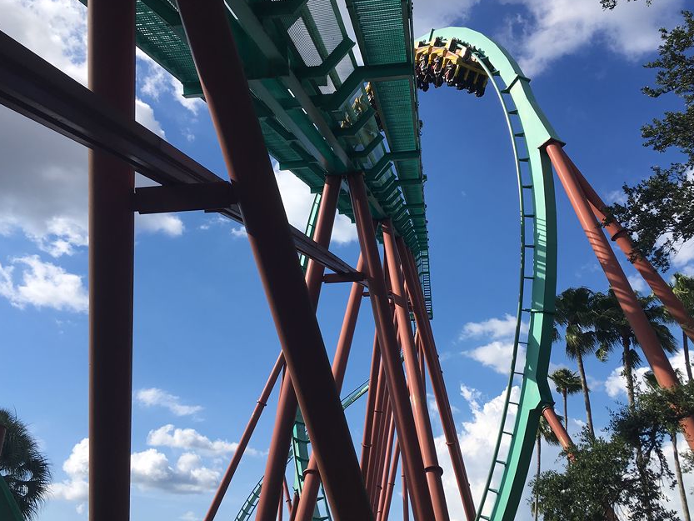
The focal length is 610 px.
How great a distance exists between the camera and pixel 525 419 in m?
9.63

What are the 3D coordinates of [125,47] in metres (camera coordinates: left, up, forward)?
(1.30, 1.25, 3.64)

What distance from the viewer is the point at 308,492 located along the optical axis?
27.2 feet

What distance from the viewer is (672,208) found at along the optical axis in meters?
6.38

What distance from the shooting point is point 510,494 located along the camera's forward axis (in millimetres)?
9319

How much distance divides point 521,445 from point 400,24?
21.4 feet

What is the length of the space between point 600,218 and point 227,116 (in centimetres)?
901

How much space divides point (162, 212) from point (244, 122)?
2.43 ft

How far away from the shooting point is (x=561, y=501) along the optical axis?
9.18 meters

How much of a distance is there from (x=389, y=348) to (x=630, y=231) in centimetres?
327

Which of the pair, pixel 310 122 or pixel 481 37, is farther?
pixel 481 37

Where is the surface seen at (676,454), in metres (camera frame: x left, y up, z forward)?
(-8.14, -4.80, 15.08)

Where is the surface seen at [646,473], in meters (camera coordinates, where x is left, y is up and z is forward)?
(-4.24, -3.01, 8.62)

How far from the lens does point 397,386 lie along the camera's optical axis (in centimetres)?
783

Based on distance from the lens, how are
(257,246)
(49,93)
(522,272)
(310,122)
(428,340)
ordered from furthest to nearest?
(428,340) > (522,272) > (310,122) > (257,246) > (49,93)

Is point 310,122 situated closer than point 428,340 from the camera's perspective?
Yes

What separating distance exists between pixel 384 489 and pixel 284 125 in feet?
34.0

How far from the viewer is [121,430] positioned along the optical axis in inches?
136

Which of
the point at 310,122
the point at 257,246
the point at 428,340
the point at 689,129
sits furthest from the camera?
the point at 428,340

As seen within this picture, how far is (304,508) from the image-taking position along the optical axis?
817 centimetres

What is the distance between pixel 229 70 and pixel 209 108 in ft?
0.78

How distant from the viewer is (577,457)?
9.34m
